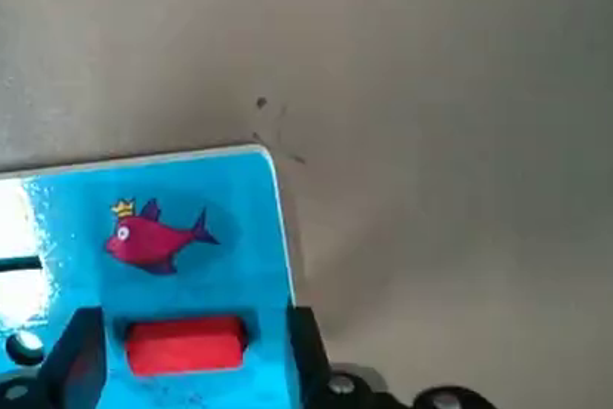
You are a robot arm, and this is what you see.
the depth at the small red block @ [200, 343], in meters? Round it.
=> I'd say 0.16 m.
